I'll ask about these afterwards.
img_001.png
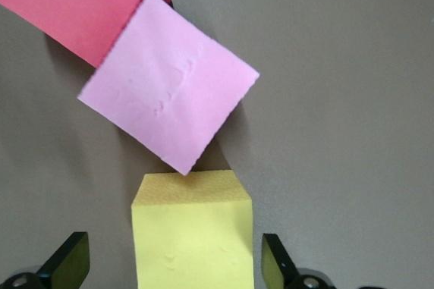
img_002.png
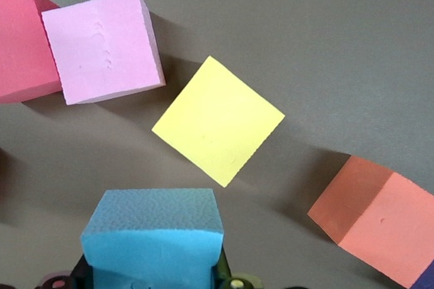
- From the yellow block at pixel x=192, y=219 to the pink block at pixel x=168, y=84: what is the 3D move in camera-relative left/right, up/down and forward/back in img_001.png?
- left: 11mm, up: 65mm, back: 8mm
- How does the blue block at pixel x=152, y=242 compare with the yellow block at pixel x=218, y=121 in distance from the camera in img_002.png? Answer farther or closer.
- closer
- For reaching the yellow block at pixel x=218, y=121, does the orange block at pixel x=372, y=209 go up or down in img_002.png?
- up
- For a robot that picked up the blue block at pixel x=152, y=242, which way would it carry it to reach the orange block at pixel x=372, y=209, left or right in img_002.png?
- right
